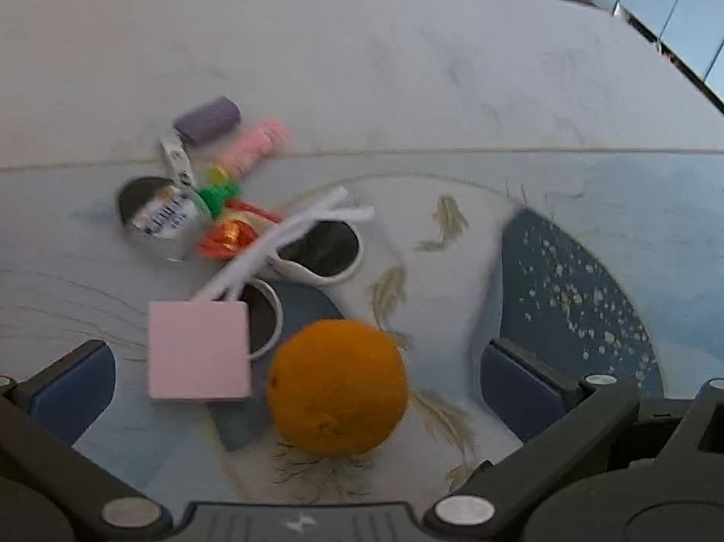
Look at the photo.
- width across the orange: 2.0 inches.
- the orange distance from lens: 7.6 inches.
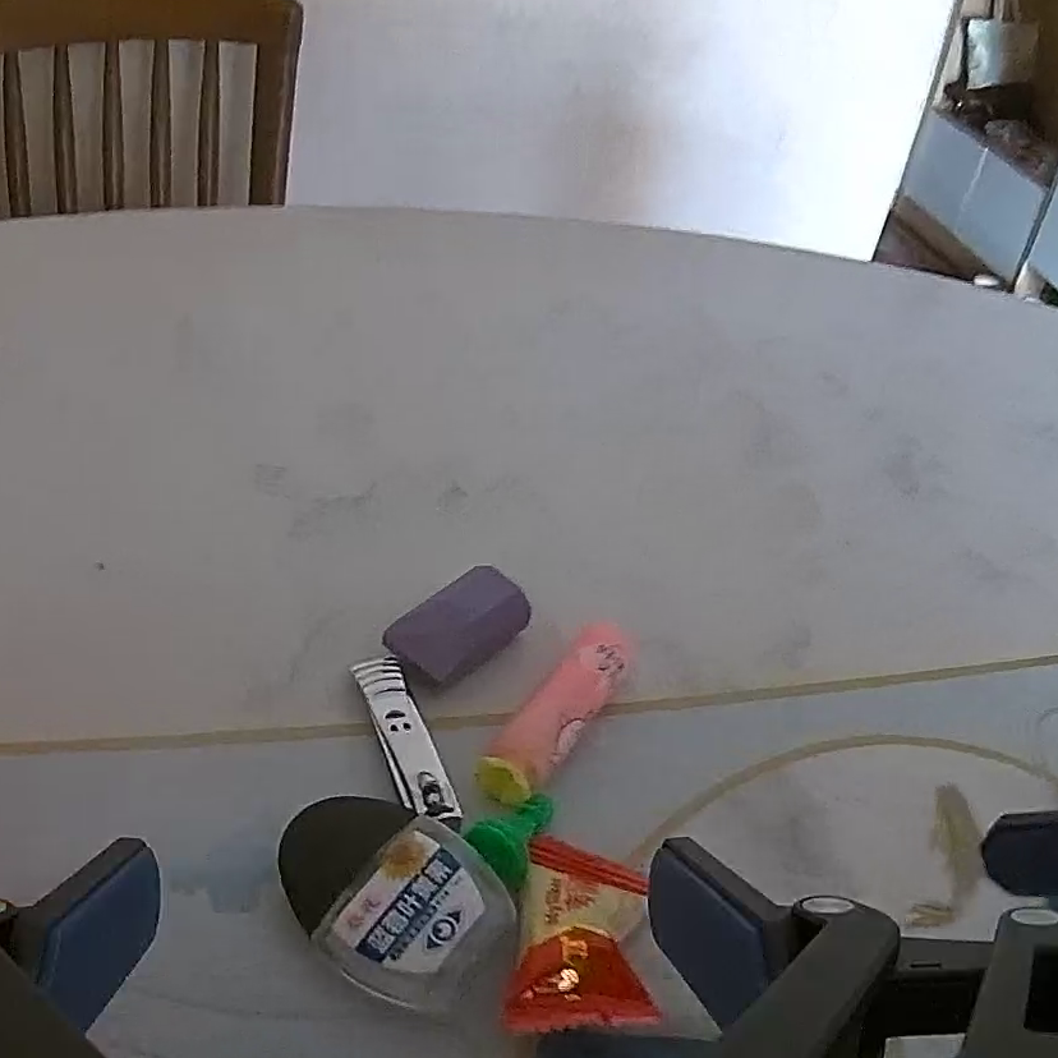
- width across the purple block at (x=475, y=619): 0.9 inches.
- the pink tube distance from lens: 9.0 inches.
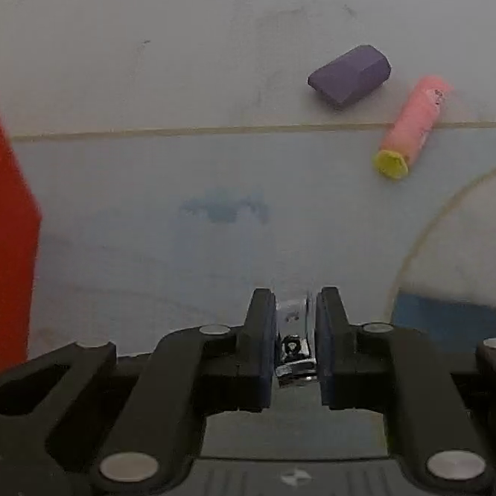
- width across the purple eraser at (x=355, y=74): 0.9 inches.
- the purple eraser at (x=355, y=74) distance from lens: 10.2 inches.
